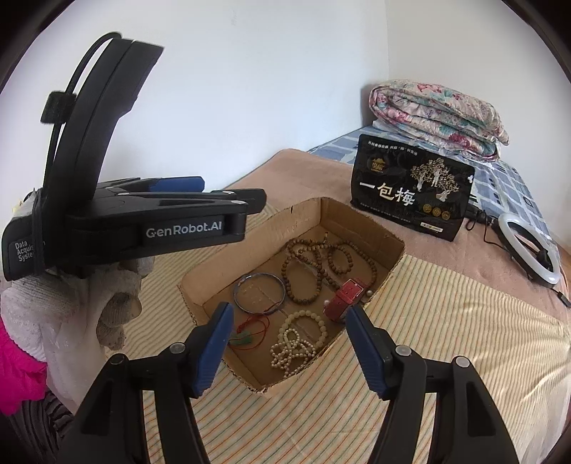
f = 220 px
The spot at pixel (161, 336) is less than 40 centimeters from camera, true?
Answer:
Yes
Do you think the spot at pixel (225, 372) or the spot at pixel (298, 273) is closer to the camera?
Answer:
spot at pixel (225, 372)
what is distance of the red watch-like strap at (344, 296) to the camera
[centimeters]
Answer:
22.2
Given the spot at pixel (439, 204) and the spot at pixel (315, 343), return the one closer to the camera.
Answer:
spot at pixel (315, 343)
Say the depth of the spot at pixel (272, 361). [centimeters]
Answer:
22.6
